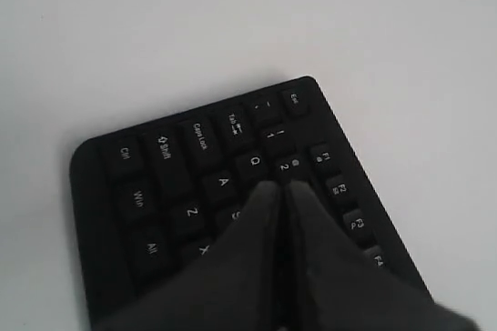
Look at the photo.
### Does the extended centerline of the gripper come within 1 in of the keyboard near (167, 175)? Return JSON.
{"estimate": false}

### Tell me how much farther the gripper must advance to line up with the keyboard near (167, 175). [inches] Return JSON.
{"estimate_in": 3.7}

